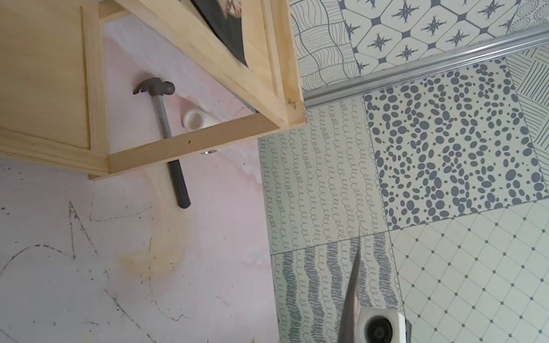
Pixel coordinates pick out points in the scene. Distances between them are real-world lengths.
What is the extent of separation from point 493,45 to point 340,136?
0.400m

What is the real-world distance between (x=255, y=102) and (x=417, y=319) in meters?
0.615

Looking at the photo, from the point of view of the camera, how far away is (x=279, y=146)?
2.880 feet

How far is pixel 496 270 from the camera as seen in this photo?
609mm

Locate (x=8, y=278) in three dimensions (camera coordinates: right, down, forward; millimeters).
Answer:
(-196, 77, 297)

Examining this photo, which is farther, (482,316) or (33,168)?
(482,316)

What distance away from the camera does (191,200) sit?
0.528 meters

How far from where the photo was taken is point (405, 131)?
0.751 metres

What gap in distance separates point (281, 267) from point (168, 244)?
1.309 feet

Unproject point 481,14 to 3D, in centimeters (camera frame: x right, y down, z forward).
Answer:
(41.3, -29.4, 61.1)

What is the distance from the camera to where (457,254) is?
2.124 feet

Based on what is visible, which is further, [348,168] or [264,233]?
[348,168]

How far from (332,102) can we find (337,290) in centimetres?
42.9

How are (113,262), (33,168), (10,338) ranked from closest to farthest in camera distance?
(10,338) → (33,168) → (113,262)

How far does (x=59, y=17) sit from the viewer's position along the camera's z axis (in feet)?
1.207

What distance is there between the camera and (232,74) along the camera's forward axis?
220mm

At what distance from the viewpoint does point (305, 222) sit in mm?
806

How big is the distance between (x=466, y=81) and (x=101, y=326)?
2.563 ft

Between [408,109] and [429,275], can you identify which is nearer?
[429,275]

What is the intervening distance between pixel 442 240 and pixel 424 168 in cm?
15.5

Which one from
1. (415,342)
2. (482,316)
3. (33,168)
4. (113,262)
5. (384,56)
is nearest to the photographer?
(33,168)

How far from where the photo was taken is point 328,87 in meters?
0.823

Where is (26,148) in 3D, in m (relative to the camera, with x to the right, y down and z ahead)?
(-0.188, -0.016, 0.308)
